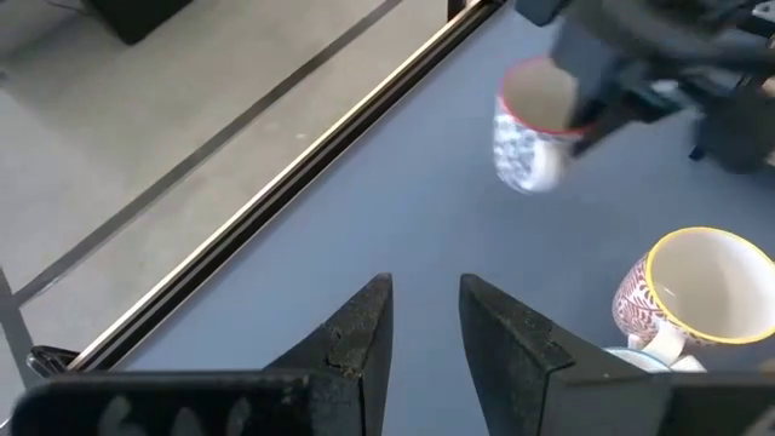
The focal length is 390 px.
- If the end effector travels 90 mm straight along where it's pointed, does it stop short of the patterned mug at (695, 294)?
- Yes.
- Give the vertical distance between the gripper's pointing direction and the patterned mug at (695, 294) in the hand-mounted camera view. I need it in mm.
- Down 103 mm.
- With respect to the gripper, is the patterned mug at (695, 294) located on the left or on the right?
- Right.
